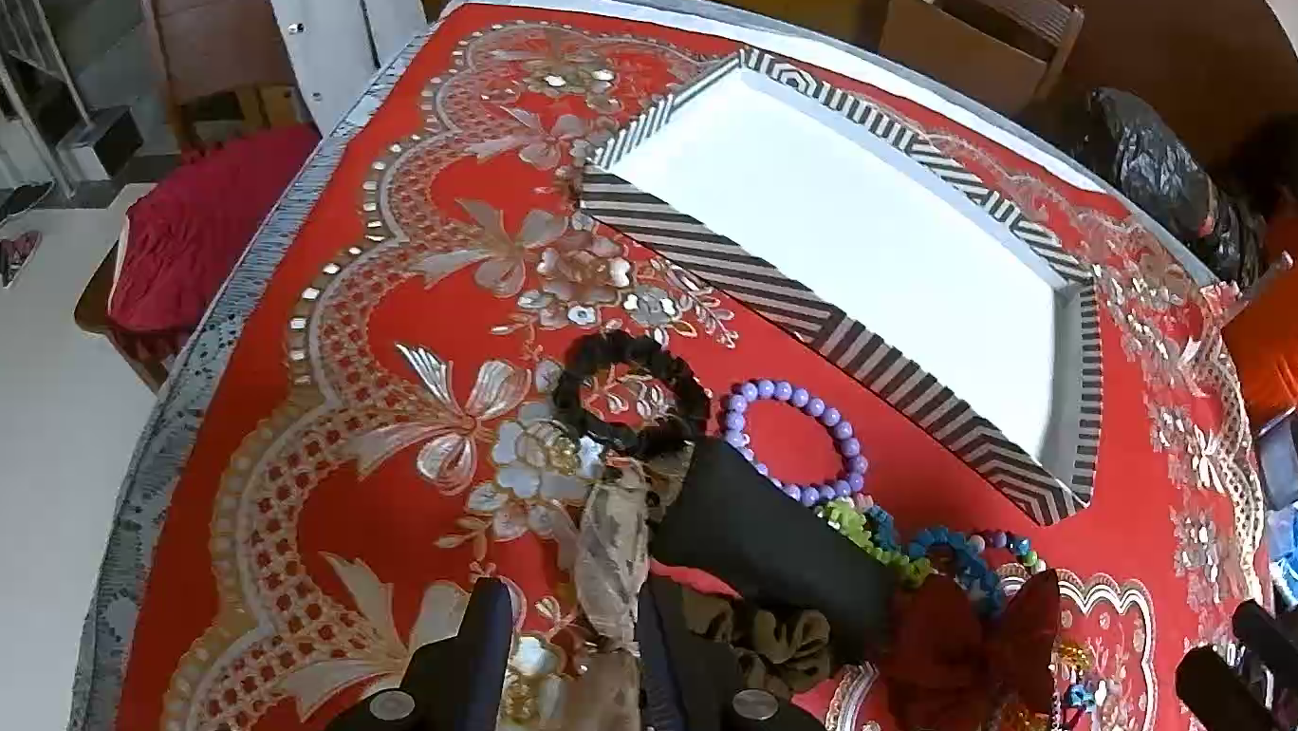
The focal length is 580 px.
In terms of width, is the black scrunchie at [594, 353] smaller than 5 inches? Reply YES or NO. YES.
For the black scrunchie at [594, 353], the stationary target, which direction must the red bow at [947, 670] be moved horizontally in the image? Left.
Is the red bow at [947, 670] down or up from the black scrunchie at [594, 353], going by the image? Down.
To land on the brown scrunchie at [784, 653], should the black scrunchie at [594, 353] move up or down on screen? Down.
